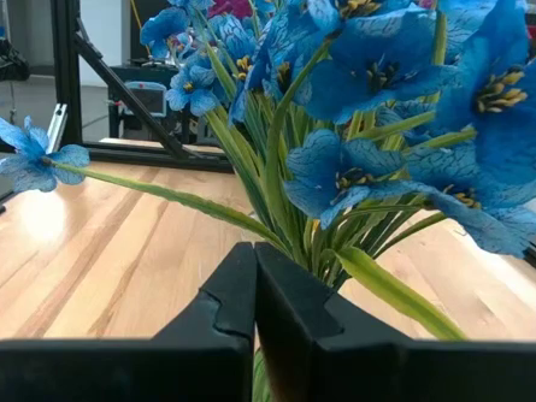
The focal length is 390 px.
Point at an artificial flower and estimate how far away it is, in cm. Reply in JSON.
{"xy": [164, 27], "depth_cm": 25.6}
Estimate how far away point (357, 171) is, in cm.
10.2
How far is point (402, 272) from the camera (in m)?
0.458
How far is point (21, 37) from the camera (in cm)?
474.0
